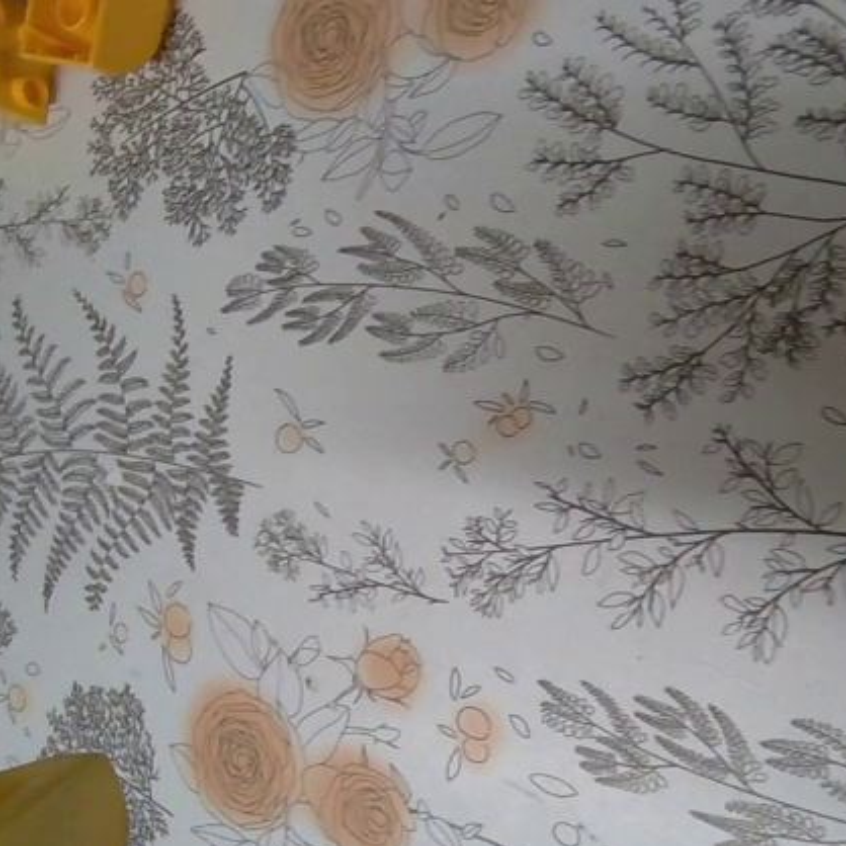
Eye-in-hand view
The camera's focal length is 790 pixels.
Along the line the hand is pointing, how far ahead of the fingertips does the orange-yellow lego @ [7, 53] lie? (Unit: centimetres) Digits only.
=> 19.7
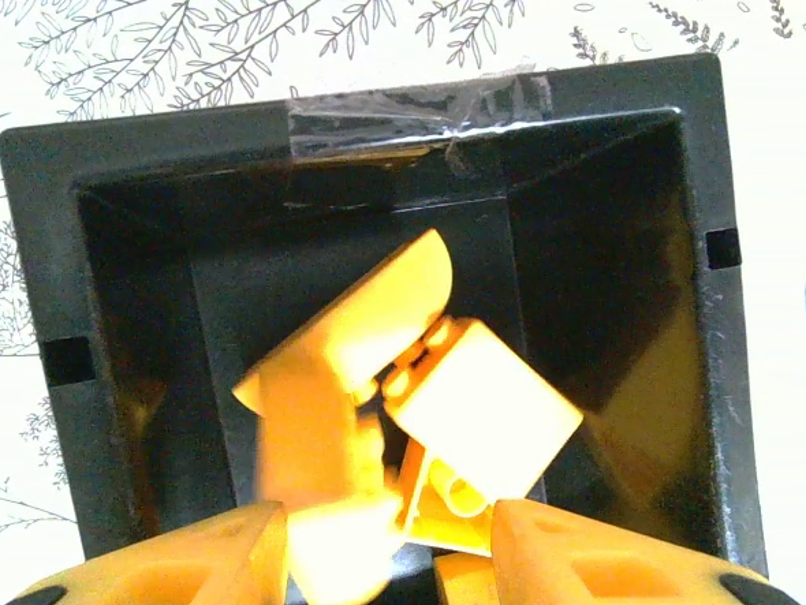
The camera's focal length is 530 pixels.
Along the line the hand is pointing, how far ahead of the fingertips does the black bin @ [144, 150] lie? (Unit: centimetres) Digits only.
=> 1.6
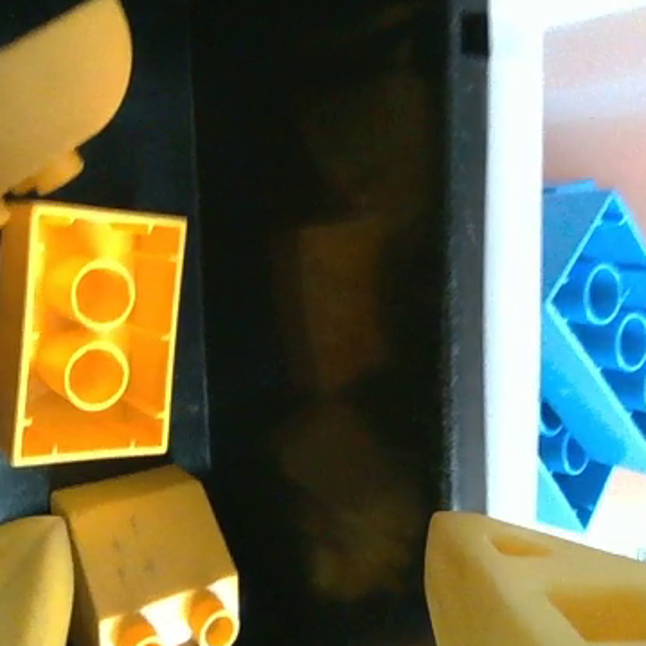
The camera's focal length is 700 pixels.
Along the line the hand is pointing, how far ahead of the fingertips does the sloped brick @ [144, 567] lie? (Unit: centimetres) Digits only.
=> 3.4
